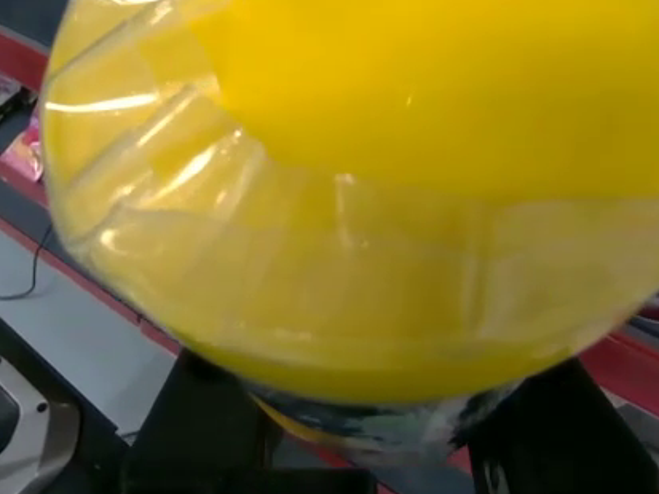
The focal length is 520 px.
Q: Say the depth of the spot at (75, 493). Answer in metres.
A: 0.364 m
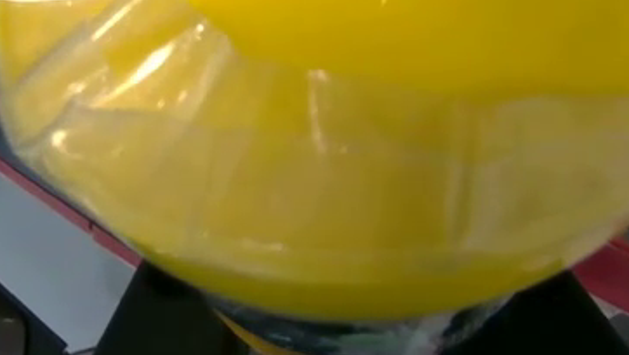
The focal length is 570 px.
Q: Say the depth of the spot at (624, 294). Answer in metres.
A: 0.296 m
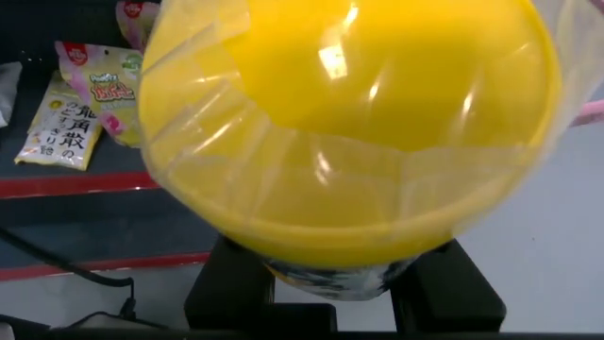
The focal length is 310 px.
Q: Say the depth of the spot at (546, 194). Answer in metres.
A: 1.265 m
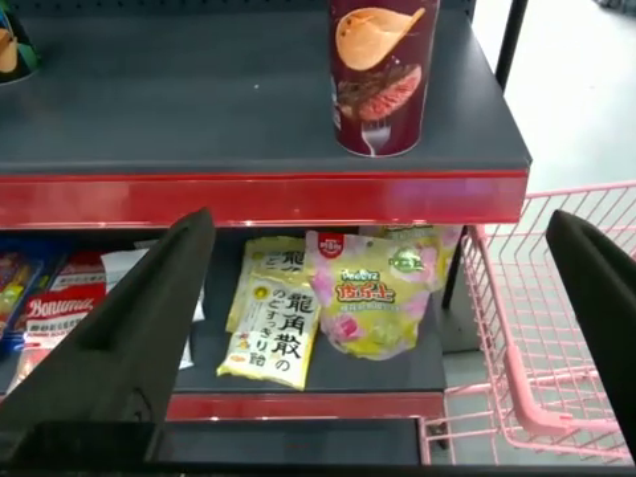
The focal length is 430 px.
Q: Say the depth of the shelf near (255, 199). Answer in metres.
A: 0.318 m
